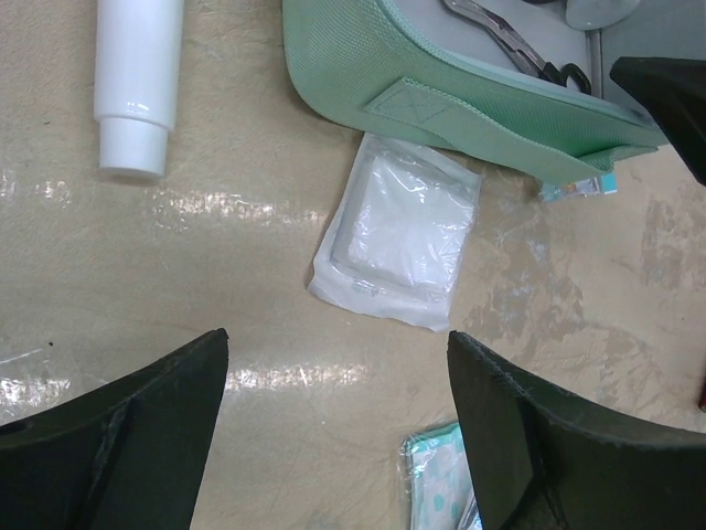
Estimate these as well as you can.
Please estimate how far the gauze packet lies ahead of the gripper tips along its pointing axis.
9.6cm

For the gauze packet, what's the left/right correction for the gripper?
Right by 3.0cm

